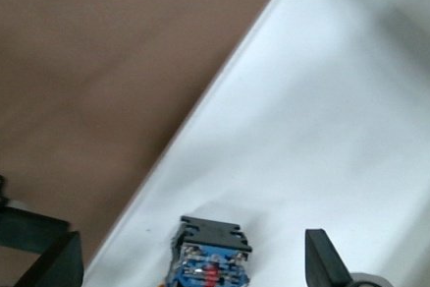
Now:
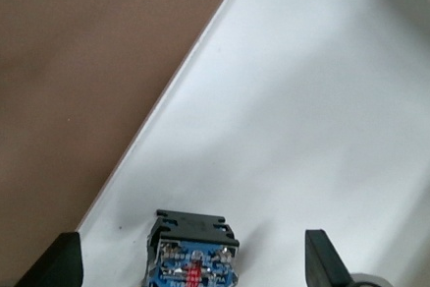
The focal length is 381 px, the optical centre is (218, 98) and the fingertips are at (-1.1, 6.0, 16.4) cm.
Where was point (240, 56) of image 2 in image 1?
[259, 84]
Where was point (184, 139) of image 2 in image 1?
[207, 154]
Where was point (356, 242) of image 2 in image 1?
[365, 244]
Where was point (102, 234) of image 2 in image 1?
[132, 235]
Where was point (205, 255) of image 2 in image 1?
[222, 258]
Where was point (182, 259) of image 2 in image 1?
[202, 260]
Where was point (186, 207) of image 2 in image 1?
[206, 215]
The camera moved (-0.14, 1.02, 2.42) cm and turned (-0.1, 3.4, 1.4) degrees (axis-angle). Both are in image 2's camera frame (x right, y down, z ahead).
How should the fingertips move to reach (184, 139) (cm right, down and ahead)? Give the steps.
Same point in image 1: (207, 154)
Lens distortion: small
With the camera's turn undone = (207, 154) rotated by (0.1, -3.4, -1.4) degrees = (186, 154)
Shift in y = 154 - 139 = 15 px
Pixels from centre = 154 - 98 = 56 px
Depth = (focal length * move down - pixels from centre * move ahead) / shift = (381 * 1.02 - 56 * 2.42) / 15 = (388.62 - 135.52) / 15 = 253.1 / 15 = 16.9 cm
Right of the camera = (x - centre x) * depth / focal length = (184 - 218) * 16.9 / 381 = -1.5 cm
Down from the camera = (y - centre y) * depth / focal length = (139 - 98) * 16.9 / 381 = 1.8 cm
From the fingertips = (right, down, depth) - fingertips = (-1.5, 1.8, 16.9) - (-1.1, 6.0, 16.4) = (-0.4, -4.2, 0.5) cm
Between the fingers? no
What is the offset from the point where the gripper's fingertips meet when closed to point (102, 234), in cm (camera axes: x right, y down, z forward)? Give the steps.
Same point in image 1: (132, 235)
Lens distortion: small
With the camera's turn undone = (132, 235) rotated by (0.1, -3.4, -1.4) degrees = (111, 239)
Shift in x = 111 - 102 = 9 px, too small to triangulate
Depth ≈ 16.6 cm
Right of the camera = (x - centre x) * depth / focal length = (102 - 218) * 16.6 / 381 = -5.1 cm
Down from the camera = (y - centre y) * depth / focal length = (234 - 98) * 16.6 / 381 = 5.9 cm
From the fingertips = (right, down, depth) - fingertips = (-5.1, 5.9, 16.6) - (-1.1, 6.0, 16.4) = (-4.0, -0.1, 0.2) cm
Between the fingers? maybe
